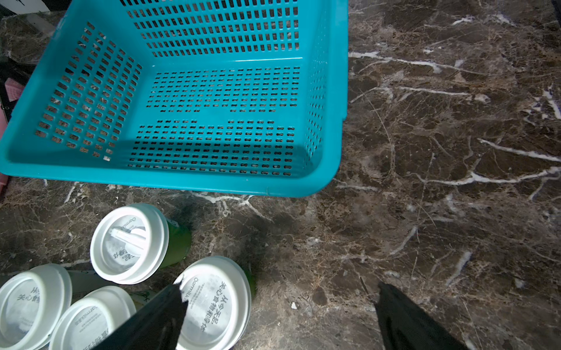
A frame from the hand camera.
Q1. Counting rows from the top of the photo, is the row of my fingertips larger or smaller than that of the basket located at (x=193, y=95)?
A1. larger

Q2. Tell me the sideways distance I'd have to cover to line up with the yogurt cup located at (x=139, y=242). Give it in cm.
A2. left by 13.6cm

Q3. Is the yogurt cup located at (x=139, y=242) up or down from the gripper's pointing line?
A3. down

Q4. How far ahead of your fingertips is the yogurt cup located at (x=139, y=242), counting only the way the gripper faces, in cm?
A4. 8.2cm

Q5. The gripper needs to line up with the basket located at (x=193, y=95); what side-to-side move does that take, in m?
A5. left by 0.140m

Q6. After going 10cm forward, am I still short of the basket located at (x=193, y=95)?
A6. yep

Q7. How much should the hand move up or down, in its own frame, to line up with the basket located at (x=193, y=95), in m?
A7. up by 0.060m

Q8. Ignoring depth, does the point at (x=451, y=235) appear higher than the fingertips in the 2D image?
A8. yep

